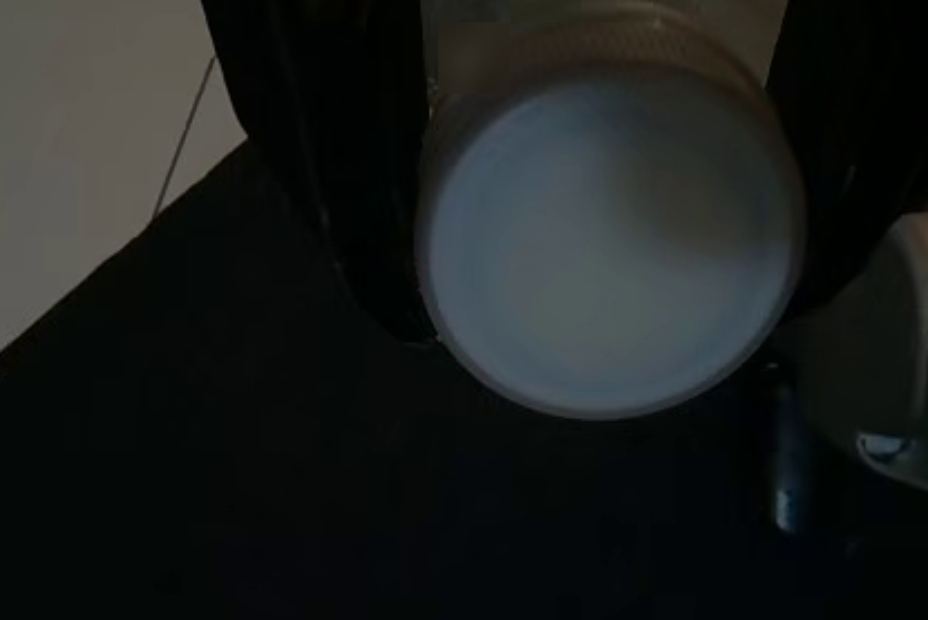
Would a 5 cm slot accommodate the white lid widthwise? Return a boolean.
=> true
